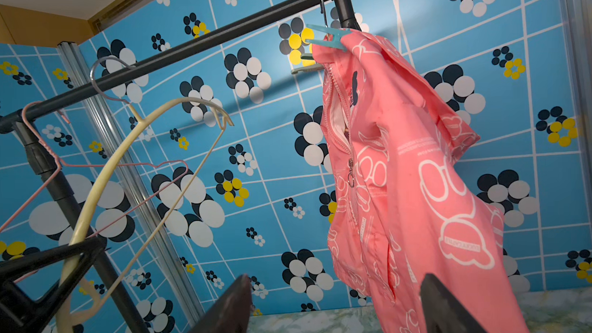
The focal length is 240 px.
To extend this photo's scene beyond the pink jacket at <413, 225>, continuing away from the gripper, should I add canvas on the left or right edge?
Answer:
right
With y measured upward from the image's bottom edge, is the y of the pink jacket at <413, 225> greater than the y of the teal clothespin at <333, 44>?
Answer:
no
If a printed copy of the photo were rotated by 180 degrees twice, where would the pink jacket at <413, 225> be, left or right?
Answer:
right
